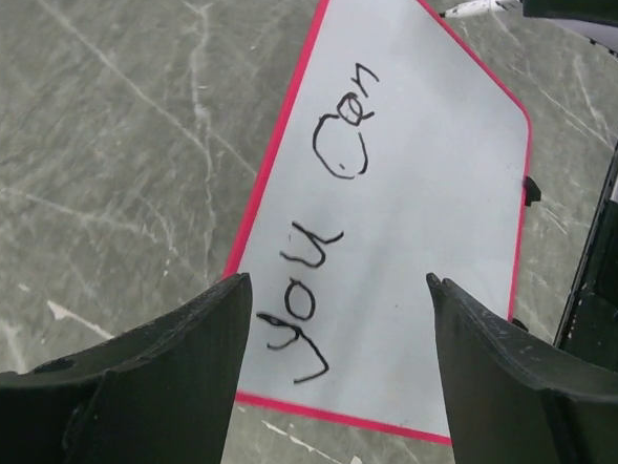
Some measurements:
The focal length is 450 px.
<question>Depth reading at point (575,223) in millimetres?</question>
<answer>That's 472 millimetres.</answer>
<question>I'd like to know the distance between point (575,223) and point (448,45). (Unit: millimetres)</question>
<answer>Around 244 millimetres, point to point.</answer>
<question>Can you tell how far point (432,231) is from the camera in millimetres?</question>
<answer>The camera is 358 millimetres from point (432,231).</answer>
